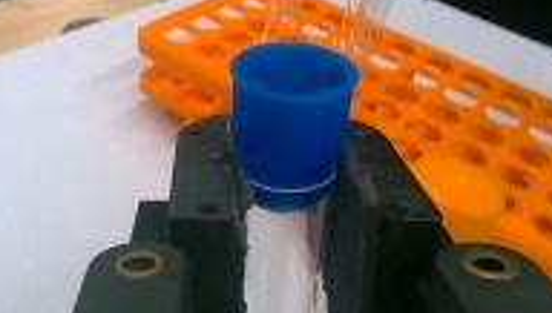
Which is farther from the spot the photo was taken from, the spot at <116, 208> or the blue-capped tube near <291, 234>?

spot at <116, 208>

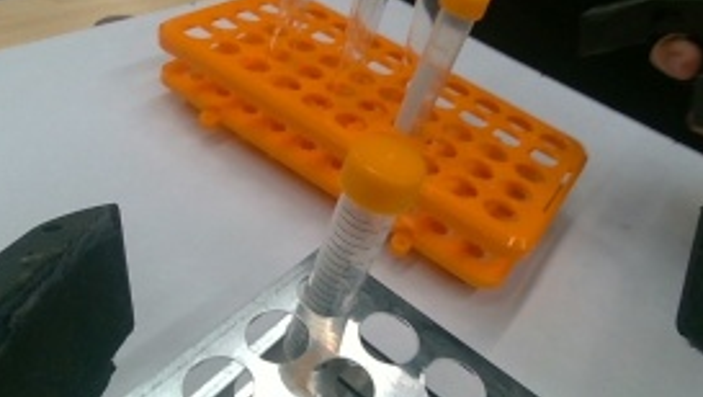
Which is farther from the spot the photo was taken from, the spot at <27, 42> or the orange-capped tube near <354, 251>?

spot at <27, 42>

